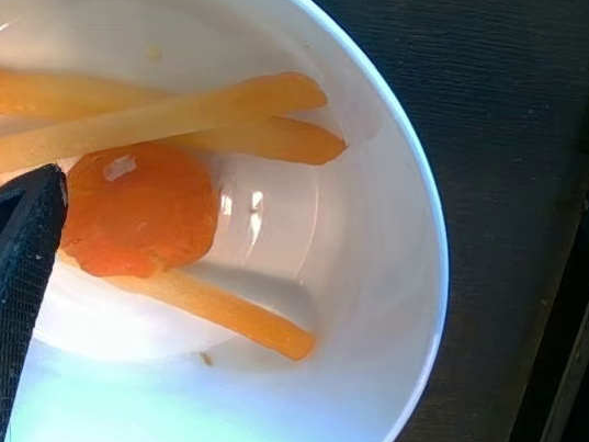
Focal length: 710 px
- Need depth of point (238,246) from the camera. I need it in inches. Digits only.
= 6.1
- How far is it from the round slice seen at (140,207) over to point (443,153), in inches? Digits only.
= 2.5
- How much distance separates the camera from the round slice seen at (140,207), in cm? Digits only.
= 14.7
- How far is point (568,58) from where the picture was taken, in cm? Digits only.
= 14.1
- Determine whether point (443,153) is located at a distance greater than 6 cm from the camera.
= yep
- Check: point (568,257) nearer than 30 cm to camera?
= yep
